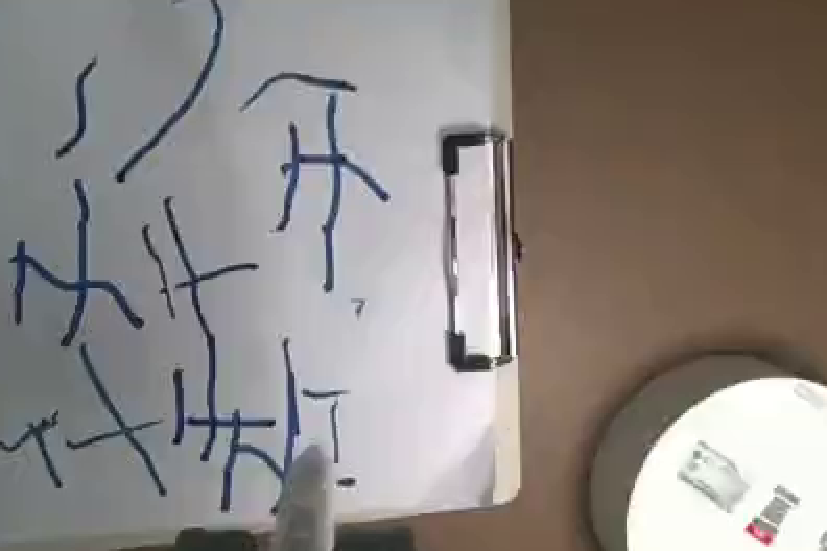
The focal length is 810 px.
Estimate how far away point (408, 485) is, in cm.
34.1
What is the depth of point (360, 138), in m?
0.310
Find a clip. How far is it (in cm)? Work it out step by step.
Pixel: (475, 253)
Opposite edges: (476, 127), (485, 369)
Apparent size = sqrt((485 - 476)^2 + (369 - 127)^2) = 242 px
Actual size: about 9.7 cm
Distance from the camera = focal length * actual size / apparent size = 810 * 9.7 / 242 = 32.5 cm
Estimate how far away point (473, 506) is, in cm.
34.6
